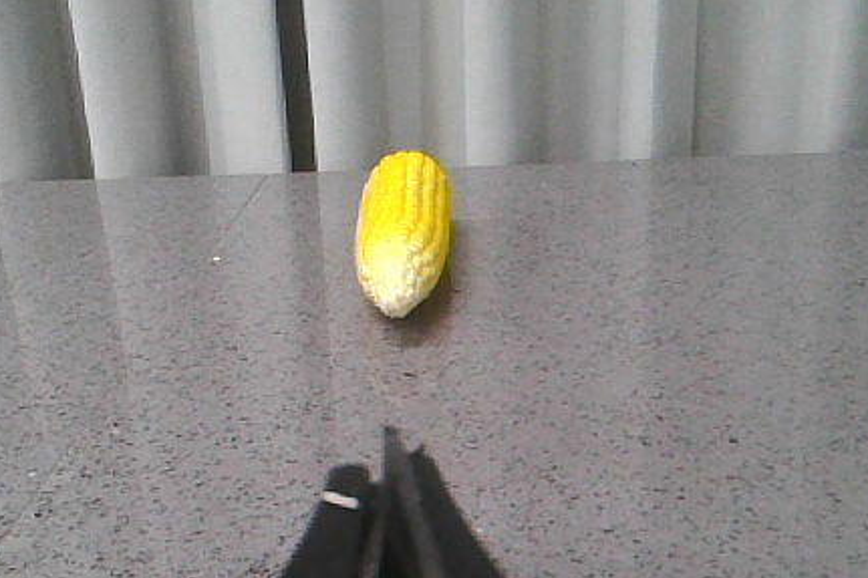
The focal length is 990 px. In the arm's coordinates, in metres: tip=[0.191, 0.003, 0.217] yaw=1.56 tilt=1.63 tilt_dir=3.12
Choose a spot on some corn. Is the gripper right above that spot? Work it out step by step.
Corn: at (403, 232)
Where the gripper would land: below the image
Offset right in the image ~ 0.006 m
Offset up in the image ~ 0.341 m
Image right, in the arm's axes = (cos(yaw), sin(yaw)) = (cos(1.56), sin(1.56)) = (0.011, 1.000)
Image up, in the arm's axes = (-sin(yaw), cos(yaw)) = (-1.000, 0.011)
Move = offset right * image right + offset up * image up = 0.006 * (0.011, 1.000) + 0.341 * (-1.000, 0.011) = (-0.341, 0.010) m
Goal = tip + move = (0.191, 0.003) + (-0.341, 0.010) = (-0.150, 0.013) m
Distance to move = sqrt((-0.341)**2 + 0.010**2) = 0.341 m
Lined up (within 0.02 m)? 0.341 >= 0.02, so no
